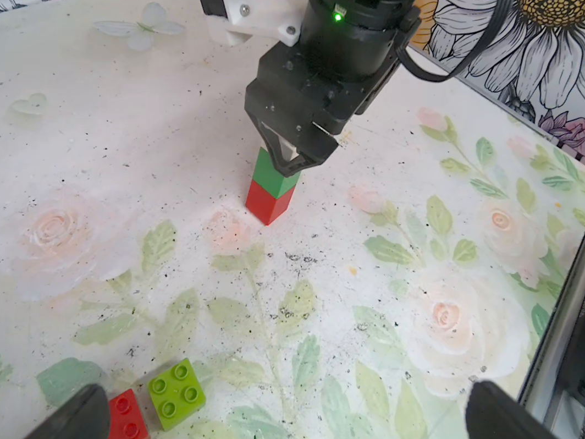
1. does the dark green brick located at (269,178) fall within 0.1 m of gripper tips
nope
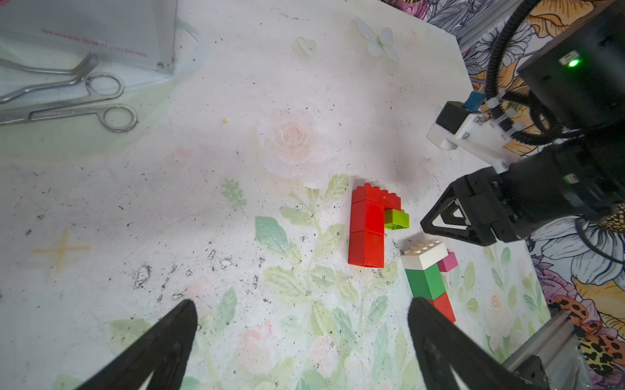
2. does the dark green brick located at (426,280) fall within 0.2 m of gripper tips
nope
